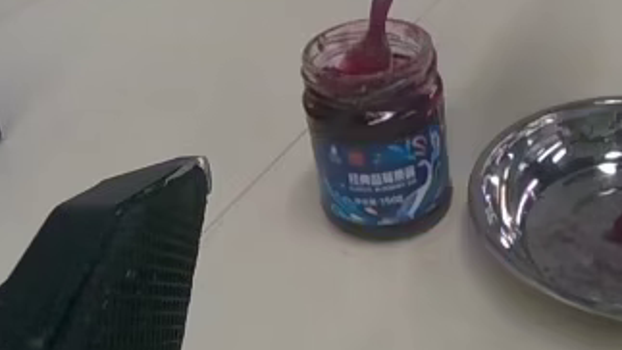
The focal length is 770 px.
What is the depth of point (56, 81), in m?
0.475
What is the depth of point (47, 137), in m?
0.421
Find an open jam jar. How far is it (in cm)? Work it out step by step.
Pixel: (374, 127)
Opposite edges: (313, 135), (443, 123)
Size in the image = √((443 − 313)² + (135 − 123)²) = 131 px
True size ≈ 5.2 cm
Distance from the camera = focal length × true size / size in the image = 770 × 5.2 / 131 = 30.6 cm
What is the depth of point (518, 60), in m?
0.440
